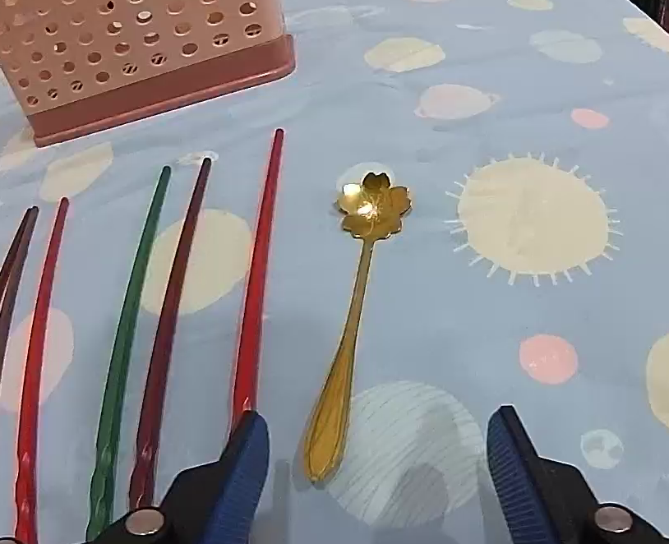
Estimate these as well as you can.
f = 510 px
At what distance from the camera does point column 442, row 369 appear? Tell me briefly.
Close to 15.8 centimetres.
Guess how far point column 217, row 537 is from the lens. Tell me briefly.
Close to 7.7 centimetres.
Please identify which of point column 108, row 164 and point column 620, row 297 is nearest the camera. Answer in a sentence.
Point column 620, row 297 is closer.
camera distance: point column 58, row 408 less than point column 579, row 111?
yes
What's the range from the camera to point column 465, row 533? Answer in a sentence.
That's 12.4 centimetres.
